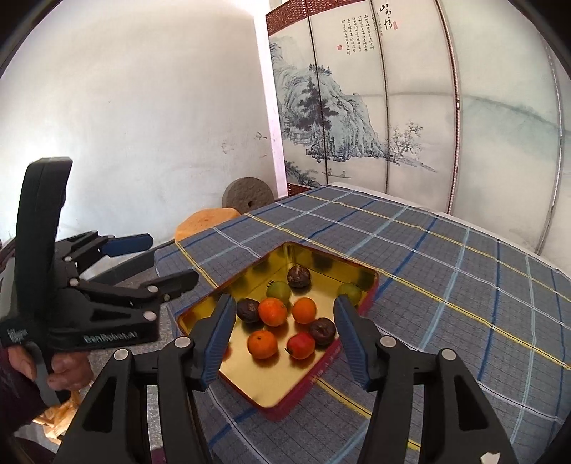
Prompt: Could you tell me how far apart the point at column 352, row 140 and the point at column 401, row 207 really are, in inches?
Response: 33.9 inches

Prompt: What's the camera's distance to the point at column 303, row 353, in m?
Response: 0.235 metres

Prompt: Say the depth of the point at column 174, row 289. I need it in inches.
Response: 5.6 inches

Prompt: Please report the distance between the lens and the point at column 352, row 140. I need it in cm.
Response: 125.0 centimetres

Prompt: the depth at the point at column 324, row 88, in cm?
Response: 119.4 centimetres

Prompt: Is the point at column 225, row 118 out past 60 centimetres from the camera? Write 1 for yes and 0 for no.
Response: 1

